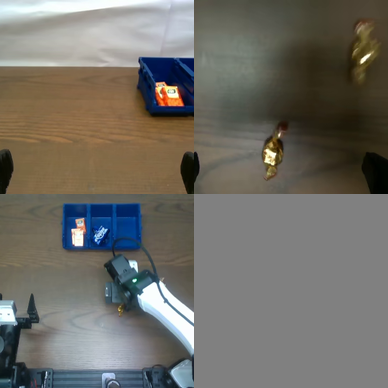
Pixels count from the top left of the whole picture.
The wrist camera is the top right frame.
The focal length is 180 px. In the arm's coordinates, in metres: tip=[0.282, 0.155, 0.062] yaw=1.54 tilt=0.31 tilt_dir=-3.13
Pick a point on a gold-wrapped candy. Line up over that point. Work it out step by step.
Gold-wrapped candy: at (271, 152)
Going straight down, the gripper lands at: (285, 115)
Error right in the image ≈ -0.011 m
Error up in the image ≈ -0.034 m
Image right, in the arm's axes = (cos(yaw), sin(yaw)) = (cos(1.54), sin(1.54)) = (0.031, 1.000)
Image up, in the arm's axes = (-sin(yaw), cos(yaw)) = (-1.000, 0.031)
Move = error right × image right + error up × image up = -0.011 × (0.031, 1.000) + (-0.034) × (-1.000, 0.031) = (0.034, -0.012) m
Goal = tip + move = (0.282, 0.155) + (0.034, -0.012) = (0.316, 0.143) m
Length of the move = √(0.034² + (-0.012)²) = 0.036 m
Lined up before the move (within 0.02 m)? 0.036 ≥ 0.02, so no
